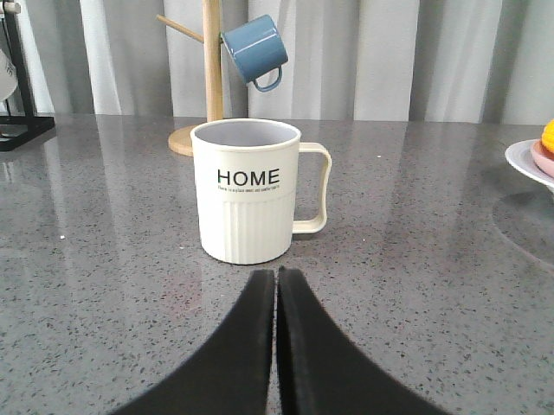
Approach-axis distance from fingertips to the plate at column 532, row 163, please.
33.6 centimeters.
Is the plate at column 532, row 163 further left than the gripper is? Return a boolean.
False
